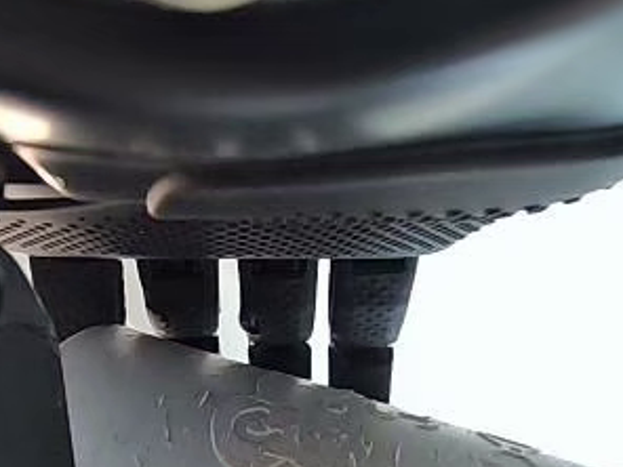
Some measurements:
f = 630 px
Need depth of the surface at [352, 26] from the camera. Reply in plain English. It's about 50 millimeters away.
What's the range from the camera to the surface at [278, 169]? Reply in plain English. 59 millimeters or so.
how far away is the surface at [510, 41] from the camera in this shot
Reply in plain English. 52 millimeters, roughly.
